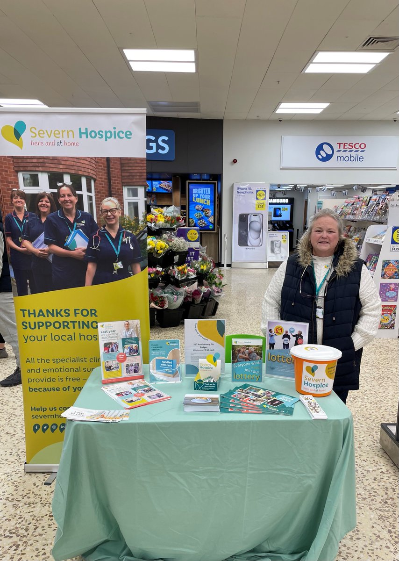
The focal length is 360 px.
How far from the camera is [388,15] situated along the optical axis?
4539mm

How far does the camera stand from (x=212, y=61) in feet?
19.4

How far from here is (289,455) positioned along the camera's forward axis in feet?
4.80

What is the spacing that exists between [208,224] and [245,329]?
6.06 metres

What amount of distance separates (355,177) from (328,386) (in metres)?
9.77

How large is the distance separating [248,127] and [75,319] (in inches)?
359

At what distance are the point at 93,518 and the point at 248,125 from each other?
391 inches

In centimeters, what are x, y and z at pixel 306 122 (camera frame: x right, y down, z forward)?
(288, -426, 974)

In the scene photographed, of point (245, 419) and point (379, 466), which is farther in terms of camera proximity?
point (379, 466)

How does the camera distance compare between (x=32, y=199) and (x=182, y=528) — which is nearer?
(x=182, y=528)

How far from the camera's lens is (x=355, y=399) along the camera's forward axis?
3180 mm

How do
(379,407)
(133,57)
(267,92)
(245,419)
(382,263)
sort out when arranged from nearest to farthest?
(245,419)
(379,407)
(382,263)
(133,57)
(267,92)

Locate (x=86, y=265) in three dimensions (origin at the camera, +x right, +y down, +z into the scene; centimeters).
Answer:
(-64, -8, 204)

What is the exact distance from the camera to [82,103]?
839cm

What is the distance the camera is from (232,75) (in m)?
6.53

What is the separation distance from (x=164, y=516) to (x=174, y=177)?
9.78m

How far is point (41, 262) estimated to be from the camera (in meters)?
2.03

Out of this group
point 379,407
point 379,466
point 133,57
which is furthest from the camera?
point 133,57

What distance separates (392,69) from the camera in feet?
20.5

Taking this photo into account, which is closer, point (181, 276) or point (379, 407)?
point (379, 407)

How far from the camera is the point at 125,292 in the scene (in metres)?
2.09

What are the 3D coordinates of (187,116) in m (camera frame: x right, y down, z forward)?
(-0.32, -4.29, 9.43)

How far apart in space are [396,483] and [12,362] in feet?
12.2
